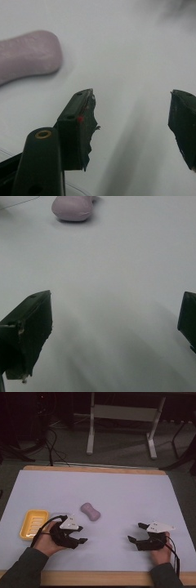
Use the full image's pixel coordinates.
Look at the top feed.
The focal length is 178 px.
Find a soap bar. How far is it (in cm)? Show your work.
Position in the image: (10, 59)
Opposite edges: (5, 40), (15, 79)
Apparent size = sqrt((15 - 5)^2 + (79 - 40)^2) = 40 px
Actual size ≈ 3.9 cm
Distance = focal length * actual size / apparent size = 178 * 3.9 / 40 = 17.4 cm
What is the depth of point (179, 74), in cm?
19.0
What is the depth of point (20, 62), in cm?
16.5
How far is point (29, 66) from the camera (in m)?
0.168
